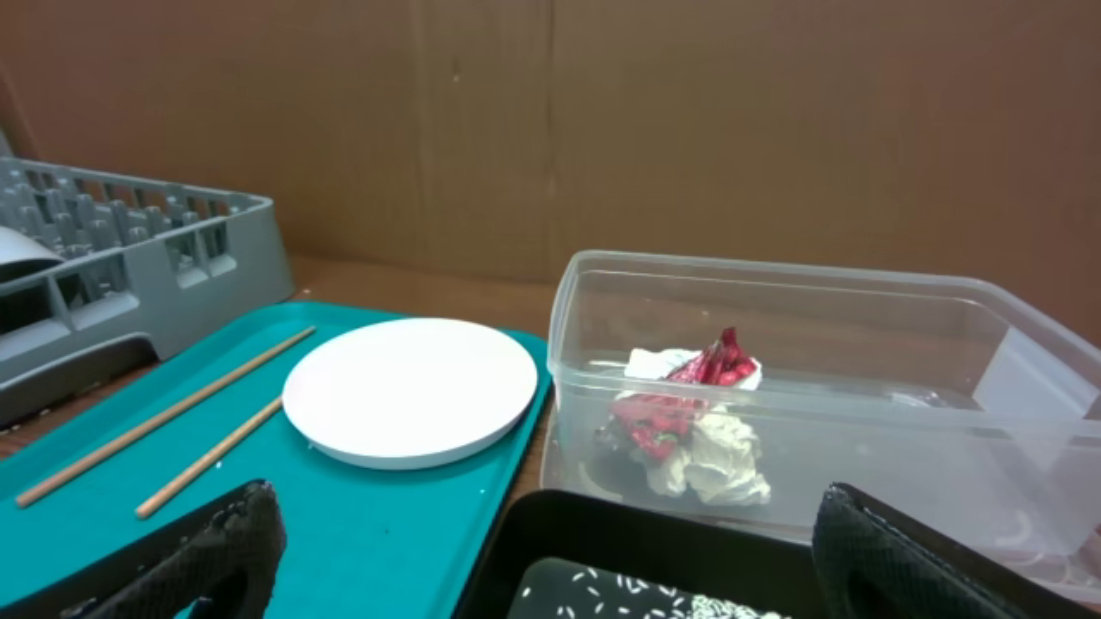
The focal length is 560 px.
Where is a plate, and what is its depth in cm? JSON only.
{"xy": [410, 389], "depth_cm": 43.4}
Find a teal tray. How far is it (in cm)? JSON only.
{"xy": [387, 527], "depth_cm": 31.9}
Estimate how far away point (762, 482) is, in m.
0.304
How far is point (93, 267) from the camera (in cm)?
42.2
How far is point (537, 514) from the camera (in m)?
0.292
